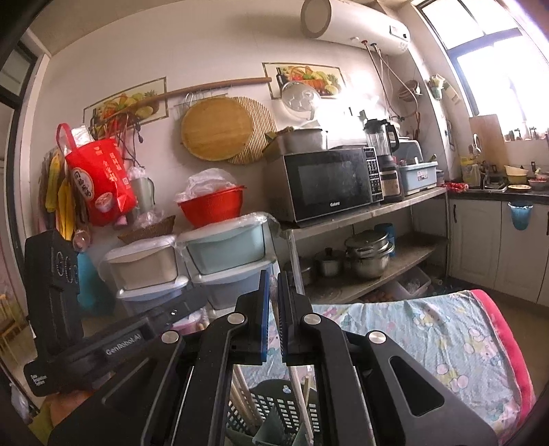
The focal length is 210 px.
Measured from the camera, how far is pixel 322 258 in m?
1.09

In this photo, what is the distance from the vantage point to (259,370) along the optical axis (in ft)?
1.30

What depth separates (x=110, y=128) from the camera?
82.1 centimetres

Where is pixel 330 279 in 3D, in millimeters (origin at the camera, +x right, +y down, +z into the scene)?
(304, 281, 1053)

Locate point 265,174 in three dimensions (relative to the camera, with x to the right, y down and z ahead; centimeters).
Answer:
(-3.7, -25.3, 102.7)

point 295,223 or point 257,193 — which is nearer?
point 295,223

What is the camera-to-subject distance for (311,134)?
76.8cm

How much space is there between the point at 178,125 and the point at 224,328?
114.4 centimetres

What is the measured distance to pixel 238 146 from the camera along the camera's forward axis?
3.295 ft

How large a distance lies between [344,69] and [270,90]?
2.185ft

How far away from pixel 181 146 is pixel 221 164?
0.24m

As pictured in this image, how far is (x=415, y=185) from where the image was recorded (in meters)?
1.01

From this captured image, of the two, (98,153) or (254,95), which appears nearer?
(98,153)

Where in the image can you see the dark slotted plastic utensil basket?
(275, 415)

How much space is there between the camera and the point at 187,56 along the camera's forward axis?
0.89 m

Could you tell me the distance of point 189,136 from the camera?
3.084 feet

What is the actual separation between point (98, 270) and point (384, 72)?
2.21 m

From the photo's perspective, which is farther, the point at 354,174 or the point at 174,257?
the point at 354,174
